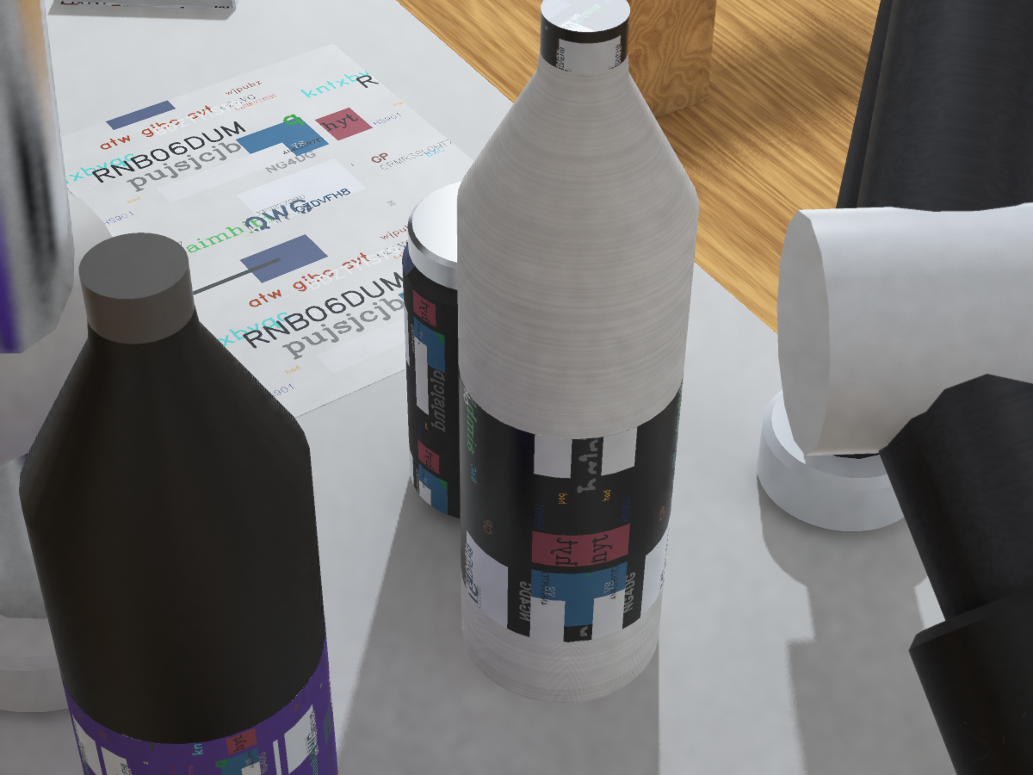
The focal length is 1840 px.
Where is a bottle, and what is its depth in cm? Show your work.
Position in the image: (571, 368)
Edges: (458, 351), (685, 351)
Apparent span = 685 - 458 = 227 px
Actual span ≈ 8.6 cm
Distance from the camera = focal length * actual span / apparent span = 1840 * 8.6 / 227 = 69.7 cm
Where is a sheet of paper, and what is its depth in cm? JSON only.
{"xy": [280, 213], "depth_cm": 105.3}
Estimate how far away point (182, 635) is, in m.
0.546
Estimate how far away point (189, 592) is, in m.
0.535
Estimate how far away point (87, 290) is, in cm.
50.3
